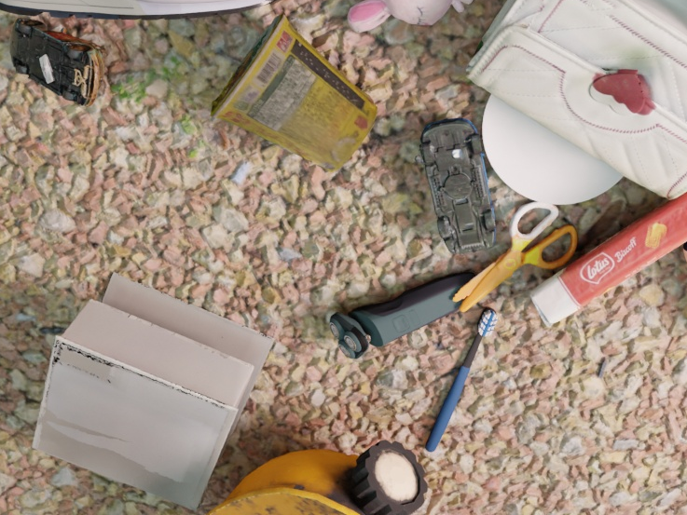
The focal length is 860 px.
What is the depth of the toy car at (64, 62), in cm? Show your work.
Edges: (11, 42), (104, 79)
True size across the view ≈ 8.3 cm
Size in pixels = √((104 − 11)² + (79 − 42)²) = 100 px
Distance from the camera = focal length × true size / size in pixels = 860 × 8.3 / 100 = 71.4 cm
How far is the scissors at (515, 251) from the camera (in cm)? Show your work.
Edges: (558, 210), (459, 309)
True size across the view ≈ 12.4 cm
Size in pixels = √((558 − 459)² + (309 − 210)²) = 140 px
Distance from the camera = focal length × true size / size in pixels = 860 × 12.4 / 140 = 76.2 cm
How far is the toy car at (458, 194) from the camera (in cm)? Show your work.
Edges: (445, 118), (470, 252)
True size across the view ≈ 11.6 cm
Size in pixels = √((470 − 445)² + (252 − 118)²) = 136 px
Distance from the camera = focal length × true size / size in pixels = 860 × 11.6 / 136 = 73.4 cm
